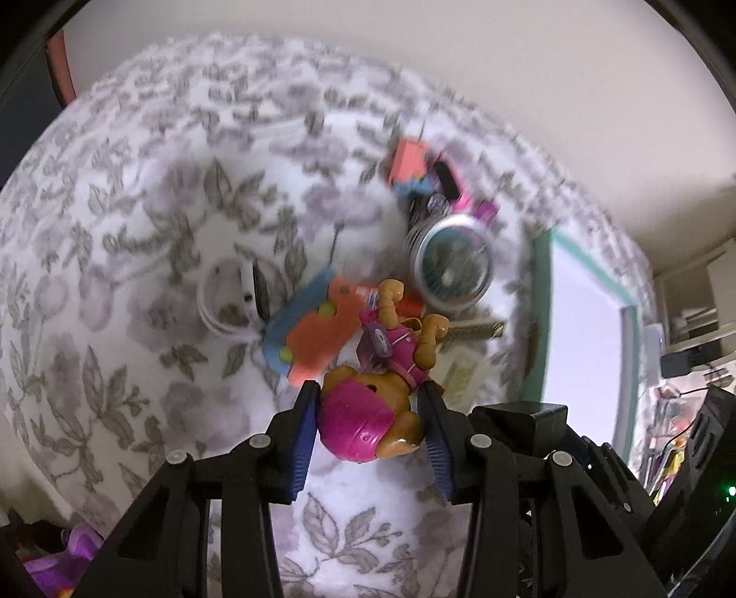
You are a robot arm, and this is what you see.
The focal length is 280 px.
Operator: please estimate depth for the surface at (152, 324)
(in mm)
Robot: 164mm
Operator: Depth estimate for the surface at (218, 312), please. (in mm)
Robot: 180mm
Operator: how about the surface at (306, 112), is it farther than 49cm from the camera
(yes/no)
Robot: no
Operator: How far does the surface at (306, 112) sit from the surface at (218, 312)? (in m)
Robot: 0.236m
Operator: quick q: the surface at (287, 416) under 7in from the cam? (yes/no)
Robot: yes
